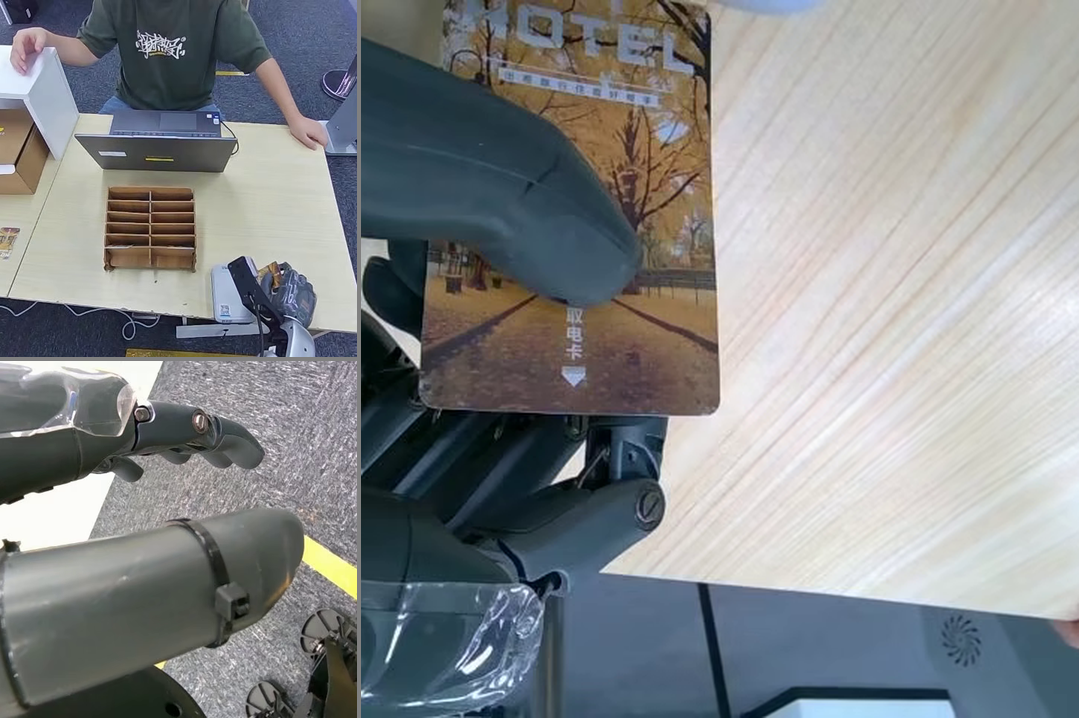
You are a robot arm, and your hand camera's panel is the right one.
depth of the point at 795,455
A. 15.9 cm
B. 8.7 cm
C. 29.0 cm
C
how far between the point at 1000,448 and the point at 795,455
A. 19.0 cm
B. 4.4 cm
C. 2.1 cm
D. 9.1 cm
D
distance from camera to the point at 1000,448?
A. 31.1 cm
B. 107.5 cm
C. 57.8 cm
A
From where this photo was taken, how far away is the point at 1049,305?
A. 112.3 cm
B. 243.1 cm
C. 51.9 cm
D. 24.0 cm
D
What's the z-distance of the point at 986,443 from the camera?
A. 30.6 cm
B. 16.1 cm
A
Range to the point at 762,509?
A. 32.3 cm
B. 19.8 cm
A
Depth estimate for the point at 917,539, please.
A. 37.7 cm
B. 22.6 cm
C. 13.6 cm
A
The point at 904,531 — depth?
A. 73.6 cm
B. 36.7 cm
B
